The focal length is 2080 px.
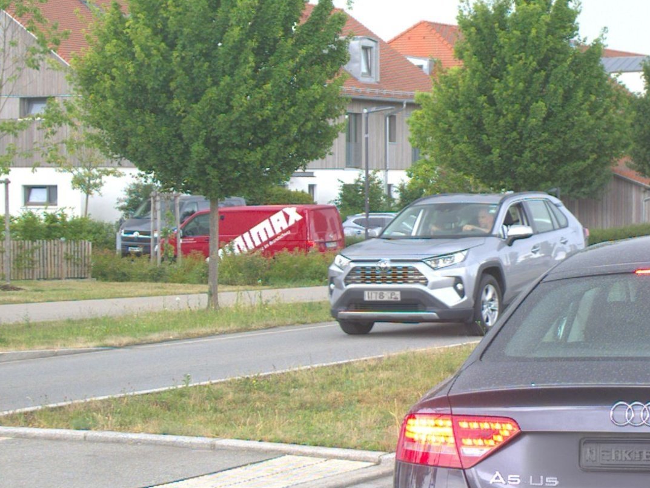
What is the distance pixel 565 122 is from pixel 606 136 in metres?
0.90

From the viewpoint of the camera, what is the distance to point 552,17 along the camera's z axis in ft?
141

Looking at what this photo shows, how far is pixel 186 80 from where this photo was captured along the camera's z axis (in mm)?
32500

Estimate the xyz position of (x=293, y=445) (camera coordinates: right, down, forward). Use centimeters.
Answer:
(-19, 121, 1253)

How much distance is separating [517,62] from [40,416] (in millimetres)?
30434

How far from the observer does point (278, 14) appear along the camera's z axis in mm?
32995

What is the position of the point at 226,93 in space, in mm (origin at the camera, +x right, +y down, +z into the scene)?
(-1522, -2307, 31978)

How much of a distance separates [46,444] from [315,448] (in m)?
1.84

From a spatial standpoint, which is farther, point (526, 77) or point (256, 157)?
point (526, 77)

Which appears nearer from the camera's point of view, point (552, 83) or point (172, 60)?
point (172, 60)

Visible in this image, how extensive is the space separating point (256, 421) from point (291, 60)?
18.9 metres

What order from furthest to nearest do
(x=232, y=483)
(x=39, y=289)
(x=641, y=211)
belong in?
1. (x=641, y=211)
2. (x=39, y=289)
3. (x=232, y=483)

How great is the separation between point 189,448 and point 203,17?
2051 centimetres

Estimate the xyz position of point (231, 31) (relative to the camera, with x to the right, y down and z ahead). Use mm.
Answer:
(-1458, -3292, 32326)

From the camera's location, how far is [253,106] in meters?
31.9

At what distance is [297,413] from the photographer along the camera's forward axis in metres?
14.1

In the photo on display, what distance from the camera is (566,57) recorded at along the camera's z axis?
43719mm

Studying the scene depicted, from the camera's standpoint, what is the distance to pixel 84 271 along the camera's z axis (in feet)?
156

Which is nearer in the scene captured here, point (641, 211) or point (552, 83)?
point (552, 83)

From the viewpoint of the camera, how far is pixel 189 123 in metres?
32.8

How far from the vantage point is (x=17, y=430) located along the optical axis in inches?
535

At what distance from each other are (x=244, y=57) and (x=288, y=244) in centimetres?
2026

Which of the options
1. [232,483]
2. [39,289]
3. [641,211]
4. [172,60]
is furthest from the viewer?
[641,211]
